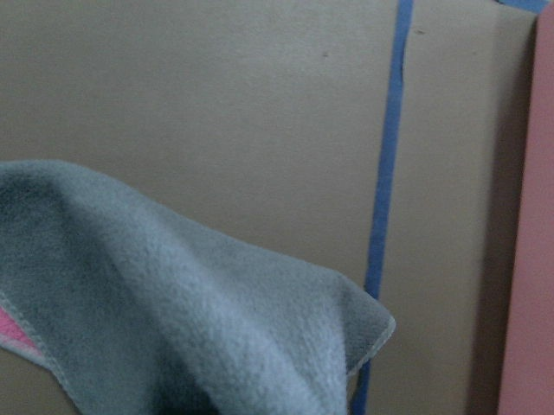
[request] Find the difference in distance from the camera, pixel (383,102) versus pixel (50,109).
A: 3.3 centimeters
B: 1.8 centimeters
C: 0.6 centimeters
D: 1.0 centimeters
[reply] A: 3.3 centimeters
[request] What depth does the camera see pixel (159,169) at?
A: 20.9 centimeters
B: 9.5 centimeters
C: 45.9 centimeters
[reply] A: 20.9 centimeters
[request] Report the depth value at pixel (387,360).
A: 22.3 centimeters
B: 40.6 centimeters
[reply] A: 22.3 centimeters
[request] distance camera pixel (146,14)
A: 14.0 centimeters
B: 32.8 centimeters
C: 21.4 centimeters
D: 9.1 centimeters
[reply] C: 21.4 centimeters
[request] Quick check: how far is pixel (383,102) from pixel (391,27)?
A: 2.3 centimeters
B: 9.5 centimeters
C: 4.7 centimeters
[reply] C: 4.7 centimeters
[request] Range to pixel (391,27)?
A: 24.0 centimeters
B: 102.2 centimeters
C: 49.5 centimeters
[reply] A: 24.0 centimeters
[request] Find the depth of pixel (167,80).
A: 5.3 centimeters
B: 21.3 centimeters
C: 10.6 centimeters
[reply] B: 21.3 centimeters
